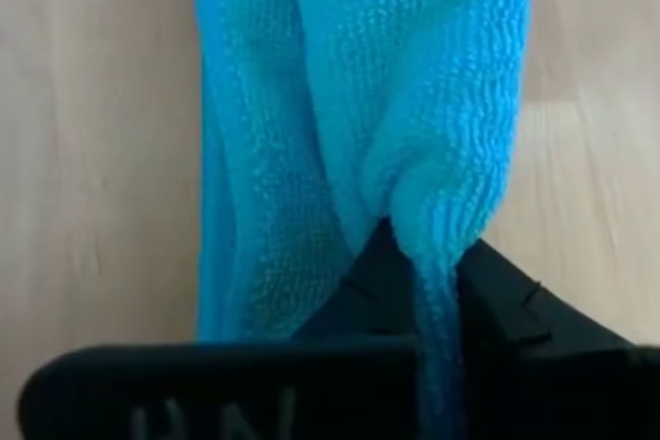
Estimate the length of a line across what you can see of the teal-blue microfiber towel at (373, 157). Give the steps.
Physical size: about 6.2 cm
Edges: (203, 157), (509, 157)
Size in the image = 509 - 203 = 306 px
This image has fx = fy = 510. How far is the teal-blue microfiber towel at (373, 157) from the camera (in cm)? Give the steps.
Distance = focal length * physical size / size in the image = 510 * 6.2 / 306 = 10.3 cm
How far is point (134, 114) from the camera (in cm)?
10.2
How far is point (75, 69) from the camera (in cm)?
9.9
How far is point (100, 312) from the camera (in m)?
0.093
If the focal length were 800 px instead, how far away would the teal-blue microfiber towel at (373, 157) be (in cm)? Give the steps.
Distance = focal length * physical size / size in the image = 800 * 6.2 / 306 = 16.2 cm
